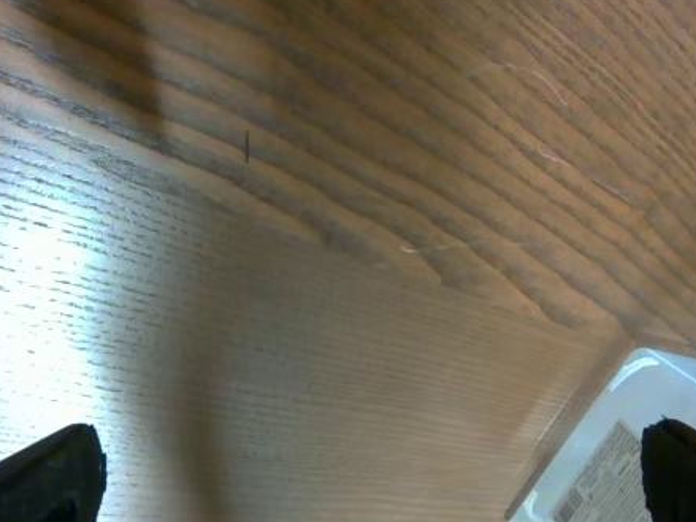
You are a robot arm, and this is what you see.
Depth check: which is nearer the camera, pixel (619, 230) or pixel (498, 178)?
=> pixel (498, 178)
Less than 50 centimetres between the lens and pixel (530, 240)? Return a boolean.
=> true
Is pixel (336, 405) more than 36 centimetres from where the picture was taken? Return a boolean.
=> false
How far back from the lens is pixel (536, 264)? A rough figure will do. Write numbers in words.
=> twenty-four centimetres
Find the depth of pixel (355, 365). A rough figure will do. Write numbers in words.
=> twenty-three centimetres
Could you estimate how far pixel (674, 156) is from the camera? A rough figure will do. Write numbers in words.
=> twenty-four centimetres
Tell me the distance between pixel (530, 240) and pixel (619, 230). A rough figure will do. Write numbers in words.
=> six centimetres
